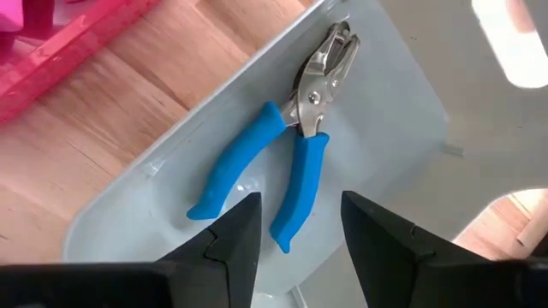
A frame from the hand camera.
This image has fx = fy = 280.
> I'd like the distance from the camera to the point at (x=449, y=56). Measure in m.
0.163
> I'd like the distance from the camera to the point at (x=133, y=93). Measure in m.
0.148
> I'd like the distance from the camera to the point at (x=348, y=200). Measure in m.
0.096
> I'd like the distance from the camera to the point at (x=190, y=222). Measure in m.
0.166
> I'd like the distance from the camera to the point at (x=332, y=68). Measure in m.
0.159
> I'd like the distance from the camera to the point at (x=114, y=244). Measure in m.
0.158
